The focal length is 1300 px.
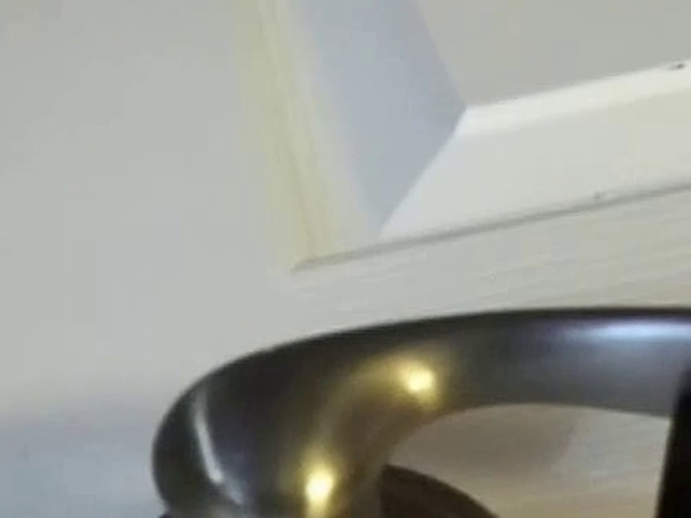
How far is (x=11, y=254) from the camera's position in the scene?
288 millimetres

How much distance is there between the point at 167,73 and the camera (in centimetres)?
34.3

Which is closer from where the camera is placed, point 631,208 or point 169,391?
point 169,391

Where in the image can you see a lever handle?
(583, 357)

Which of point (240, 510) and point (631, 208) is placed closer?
point (240, 510)

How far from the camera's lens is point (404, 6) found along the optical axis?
34.9 cm

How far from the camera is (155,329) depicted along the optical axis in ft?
0.842

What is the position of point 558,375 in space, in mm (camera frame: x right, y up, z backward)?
(25, -14, -167)

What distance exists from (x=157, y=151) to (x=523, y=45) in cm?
8.7

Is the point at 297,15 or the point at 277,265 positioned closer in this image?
the point at 277,265

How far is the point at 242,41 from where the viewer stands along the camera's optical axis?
0.349 metres

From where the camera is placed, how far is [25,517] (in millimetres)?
220

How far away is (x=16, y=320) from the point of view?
0.268 m

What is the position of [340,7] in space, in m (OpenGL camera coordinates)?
(-0.003, 0.067, -0.359)

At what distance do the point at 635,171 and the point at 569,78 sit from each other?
24 millimetres

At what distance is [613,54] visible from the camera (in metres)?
0.302

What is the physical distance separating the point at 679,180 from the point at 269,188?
8.4 centimetres

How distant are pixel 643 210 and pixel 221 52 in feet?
0.418
